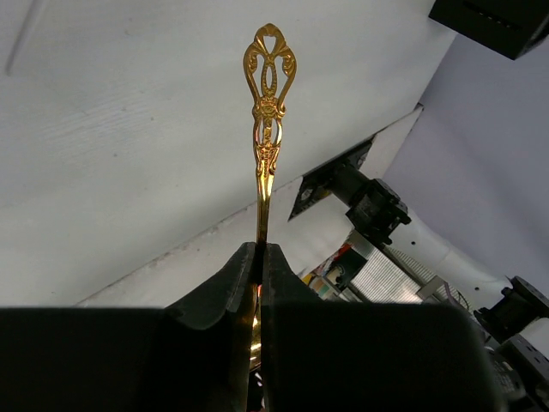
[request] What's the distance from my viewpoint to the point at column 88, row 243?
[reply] About 30.0 centimeters.
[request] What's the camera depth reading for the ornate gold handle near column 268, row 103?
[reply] About 13.3 centimeters.
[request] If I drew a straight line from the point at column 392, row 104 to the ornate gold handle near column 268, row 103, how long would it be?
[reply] About 53.2 centimeters.
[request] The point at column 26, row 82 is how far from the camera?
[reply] About 18.2 centimeters.
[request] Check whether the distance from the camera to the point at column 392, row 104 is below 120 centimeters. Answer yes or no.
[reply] Yes.
